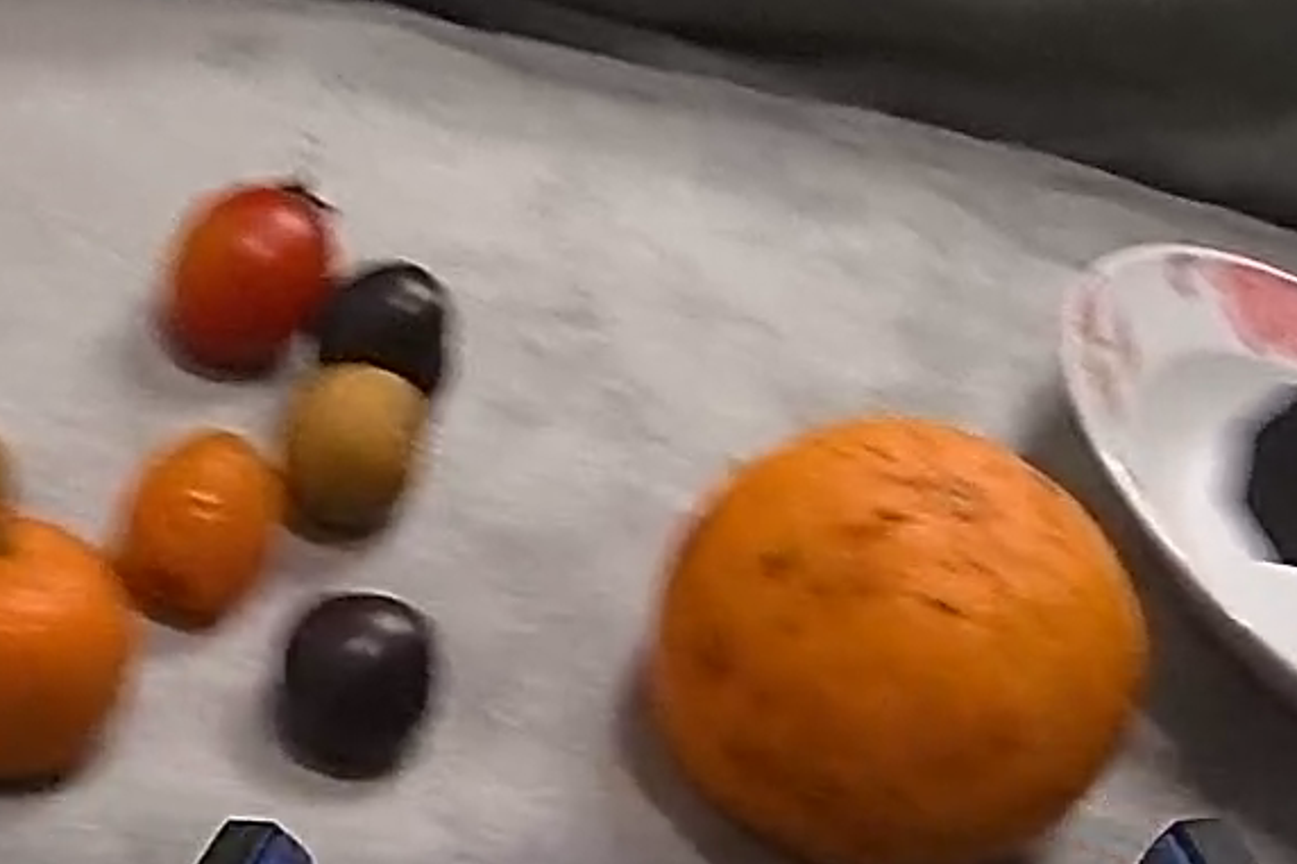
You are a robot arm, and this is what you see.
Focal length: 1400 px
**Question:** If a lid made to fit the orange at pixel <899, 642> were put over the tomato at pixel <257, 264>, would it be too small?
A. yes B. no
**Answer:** B. no

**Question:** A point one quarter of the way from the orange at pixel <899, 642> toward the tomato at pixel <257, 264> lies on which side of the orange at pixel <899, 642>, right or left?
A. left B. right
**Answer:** A. left

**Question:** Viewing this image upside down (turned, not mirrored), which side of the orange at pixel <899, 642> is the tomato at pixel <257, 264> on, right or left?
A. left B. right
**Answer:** B. right

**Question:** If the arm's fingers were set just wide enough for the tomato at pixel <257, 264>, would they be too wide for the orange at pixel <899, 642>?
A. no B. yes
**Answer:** A. no

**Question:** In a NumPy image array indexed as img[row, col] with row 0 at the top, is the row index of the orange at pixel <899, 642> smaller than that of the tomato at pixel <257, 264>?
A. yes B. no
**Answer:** B. no

